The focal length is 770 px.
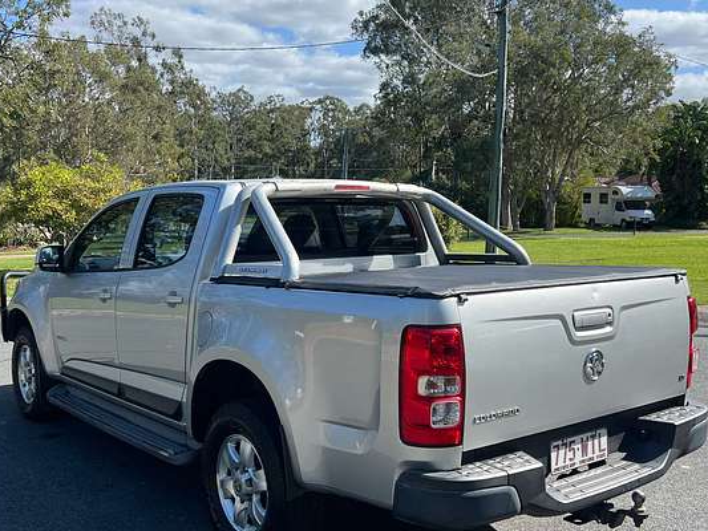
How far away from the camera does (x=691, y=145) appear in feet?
190

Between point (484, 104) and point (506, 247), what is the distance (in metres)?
44.5

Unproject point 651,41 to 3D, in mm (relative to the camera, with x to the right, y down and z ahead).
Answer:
(17391, -13085, 45199)

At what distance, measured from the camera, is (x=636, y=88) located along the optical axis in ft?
150

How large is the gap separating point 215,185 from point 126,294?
98 centimetres

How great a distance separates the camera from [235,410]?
3916mm

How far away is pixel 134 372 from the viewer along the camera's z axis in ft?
16.3

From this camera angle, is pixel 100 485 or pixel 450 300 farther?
pixel 100 485

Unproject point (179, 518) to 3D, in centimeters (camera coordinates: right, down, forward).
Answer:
(-102, 149, 450)

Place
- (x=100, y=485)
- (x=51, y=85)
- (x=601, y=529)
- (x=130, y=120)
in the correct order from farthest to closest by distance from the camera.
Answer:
(x=130, y=120), (x=51, y=85), (x=100, y=485), (x=601, y=529)

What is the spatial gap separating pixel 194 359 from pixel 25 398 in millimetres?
3116

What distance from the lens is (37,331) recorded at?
20.6ft

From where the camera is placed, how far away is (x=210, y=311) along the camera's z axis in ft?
13.6

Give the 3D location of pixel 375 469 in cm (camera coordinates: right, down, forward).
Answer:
(9, 85, 321)

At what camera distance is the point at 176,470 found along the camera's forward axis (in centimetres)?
542

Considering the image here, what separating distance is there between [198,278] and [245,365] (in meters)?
0.78

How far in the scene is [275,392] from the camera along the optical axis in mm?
3612

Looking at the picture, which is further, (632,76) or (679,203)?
(679,203)

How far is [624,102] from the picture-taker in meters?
46.4

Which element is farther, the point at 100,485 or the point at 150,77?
the point at 150,77

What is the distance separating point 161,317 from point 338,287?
1.58 meters

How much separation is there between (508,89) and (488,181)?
617 centimetres

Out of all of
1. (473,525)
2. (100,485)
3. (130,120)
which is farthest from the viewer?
(130,120)
